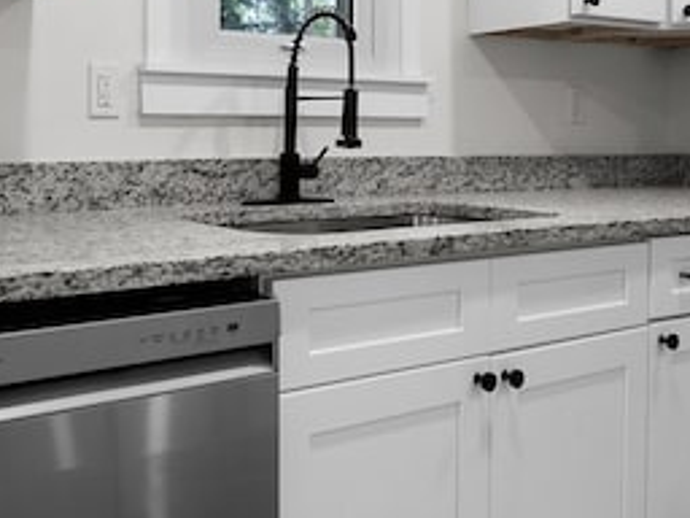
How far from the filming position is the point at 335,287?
142cm

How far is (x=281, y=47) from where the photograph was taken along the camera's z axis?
219 centimetres

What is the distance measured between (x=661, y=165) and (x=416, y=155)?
44.6 inches

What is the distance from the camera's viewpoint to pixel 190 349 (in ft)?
3.98

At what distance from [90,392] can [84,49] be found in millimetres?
937

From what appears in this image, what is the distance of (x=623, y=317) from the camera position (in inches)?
76.4

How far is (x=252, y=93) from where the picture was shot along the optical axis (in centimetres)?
207

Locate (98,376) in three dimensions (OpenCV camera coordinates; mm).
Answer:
(-328, 158, 1131)

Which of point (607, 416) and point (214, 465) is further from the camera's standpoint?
point (607, 416)

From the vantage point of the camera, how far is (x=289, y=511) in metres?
1.40

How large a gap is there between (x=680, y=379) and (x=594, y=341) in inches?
12.5

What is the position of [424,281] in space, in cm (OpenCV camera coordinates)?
(12, 3, 156)

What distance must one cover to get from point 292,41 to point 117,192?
68 cm

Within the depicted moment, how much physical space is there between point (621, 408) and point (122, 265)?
1.20 m

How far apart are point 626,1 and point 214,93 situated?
1192 mm

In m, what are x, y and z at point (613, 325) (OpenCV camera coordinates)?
(0.51, 0.12, 1.92)

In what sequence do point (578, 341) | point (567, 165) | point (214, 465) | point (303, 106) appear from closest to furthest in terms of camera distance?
point (214, 465) → point (578, 341) → point (303, 106) → point (567, 165)

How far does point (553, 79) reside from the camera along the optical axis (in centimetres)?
284

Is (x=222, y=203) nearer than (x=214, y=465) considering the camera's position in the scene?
No

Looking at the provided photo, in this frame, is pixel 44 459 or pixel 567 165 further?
pixel 567 165

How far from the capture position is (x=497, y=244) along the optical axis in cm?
165

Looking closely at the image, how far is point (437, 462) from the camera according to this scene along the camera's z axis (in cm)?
161

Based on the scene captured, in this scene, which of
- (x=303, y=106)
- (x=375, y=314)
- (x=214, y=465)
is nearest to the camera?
(x=214, y=465)
